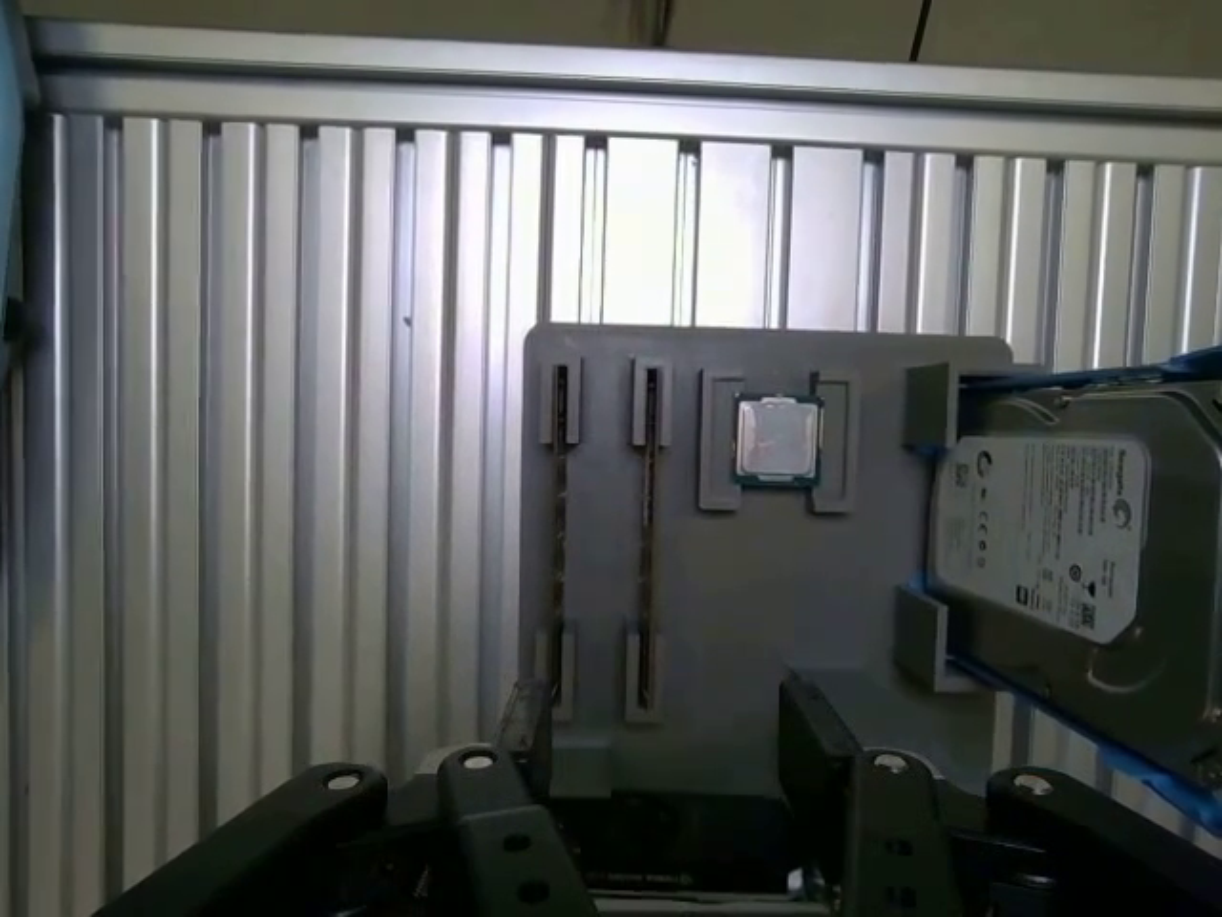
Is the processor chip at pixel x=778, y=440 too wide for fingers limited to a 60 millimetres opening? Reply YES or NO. NO
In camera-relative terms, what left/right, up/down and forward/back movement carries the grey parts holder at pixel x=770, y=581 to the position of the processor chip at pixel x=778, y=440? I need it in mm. right by 0; up by 59; back by 14
